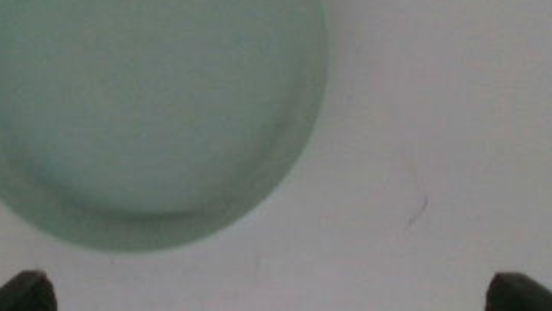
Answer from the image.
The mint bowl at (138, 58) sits 346 mm from the camera.
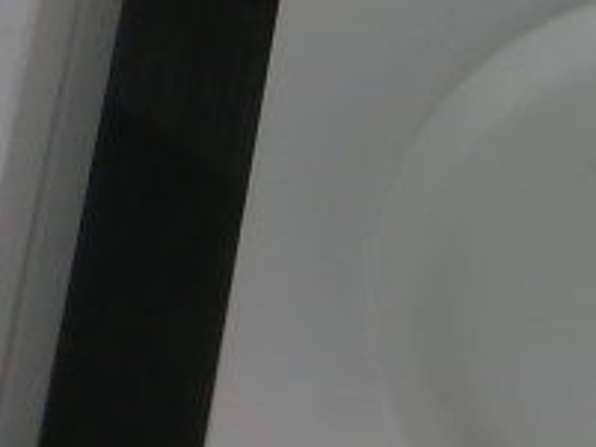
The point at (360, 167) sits 429 mm from the camera.
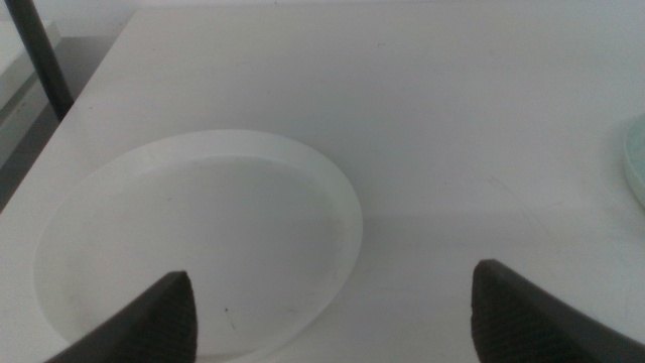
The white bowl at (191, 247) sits 280 mm from the camera.
